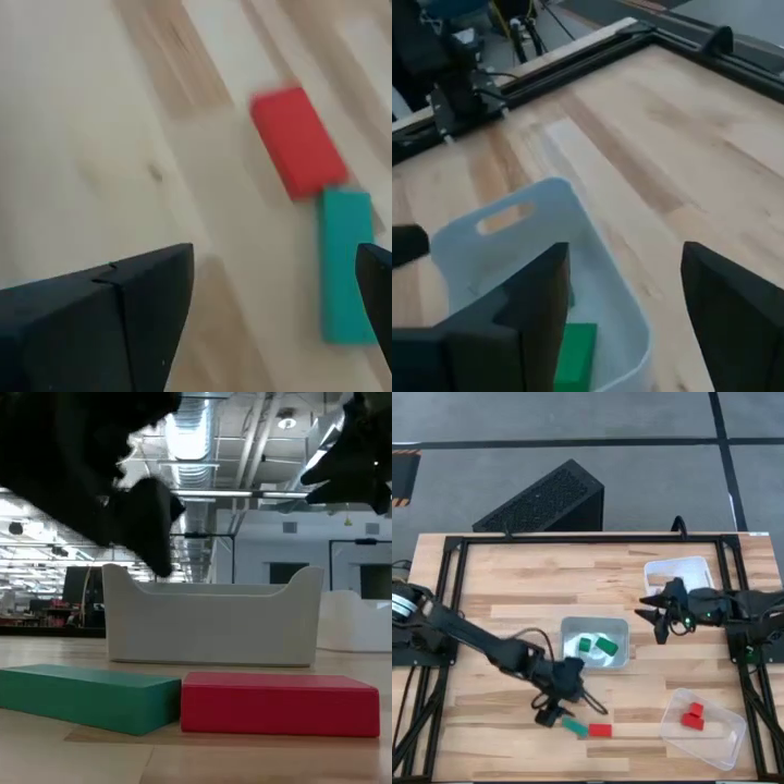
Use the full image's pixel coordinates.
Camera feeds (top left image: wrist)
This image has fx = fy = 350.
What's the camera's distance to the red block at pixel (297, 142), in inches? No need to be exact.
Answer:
8
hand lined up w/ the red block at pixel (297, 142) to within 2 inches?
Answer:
yes
